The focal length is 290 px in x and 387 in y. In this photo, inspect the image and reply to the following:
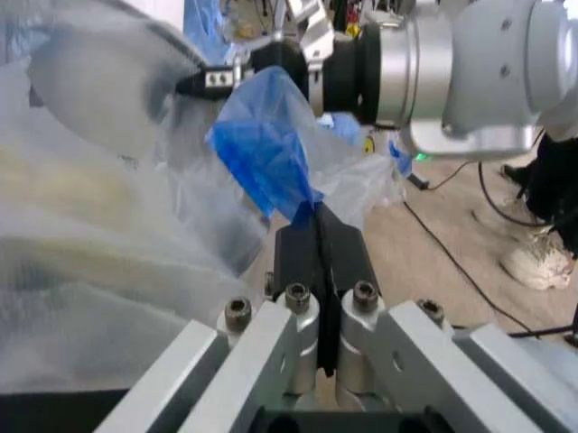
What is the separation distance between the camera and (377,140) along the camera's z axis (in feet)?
3.369

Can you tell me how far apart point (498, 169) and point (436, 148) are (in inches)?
80.45

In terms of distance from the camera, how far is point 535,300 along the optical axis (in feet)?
3.149

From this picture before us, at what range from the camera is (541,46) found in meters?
0.219

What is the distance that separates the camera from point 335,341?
9.8 centimetres

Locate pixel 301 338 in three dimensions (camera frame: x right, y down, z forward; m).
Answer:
(0.004, 0.027, 0.086)

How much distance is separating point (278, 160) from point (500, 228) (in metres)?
1.466

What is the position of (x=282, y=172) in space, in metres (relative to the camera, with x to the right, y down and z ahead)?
(-0.002, -0.016, 0.138)

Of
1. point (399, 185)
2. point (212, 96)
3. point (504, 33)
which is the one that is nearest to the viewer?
point (504, 33)

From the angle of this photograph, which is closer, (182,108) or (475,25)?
(475,25)

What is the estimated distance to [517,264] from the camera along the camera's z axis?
103.4 cm

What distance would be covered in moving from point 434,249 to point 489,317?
22.5 cm

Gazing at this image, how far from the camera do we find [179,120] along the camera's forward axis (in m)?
0.301

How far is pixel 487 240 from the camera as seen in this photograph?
45.94 inches

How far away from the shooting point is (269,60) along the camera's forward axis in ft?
0.844

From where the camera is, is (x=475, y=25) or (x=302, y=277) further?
(x=475, y=25)

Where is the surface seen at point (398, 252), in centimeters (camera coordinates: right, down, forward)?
(35.6, 8.1, 93.7)

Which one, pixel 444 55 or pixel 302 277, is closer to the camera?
pixel 302 277

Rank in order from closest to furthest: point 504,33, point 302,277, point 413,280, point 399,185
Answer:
point 302,277
point 504,33
point 413,280
point 399,185

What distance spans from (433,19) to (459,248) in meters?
0.979

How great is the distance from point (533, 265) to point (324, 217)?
122.7 cm

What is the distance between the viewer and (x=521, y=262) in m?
1.030

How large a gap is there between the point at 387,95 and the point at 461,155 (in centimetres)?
7.9
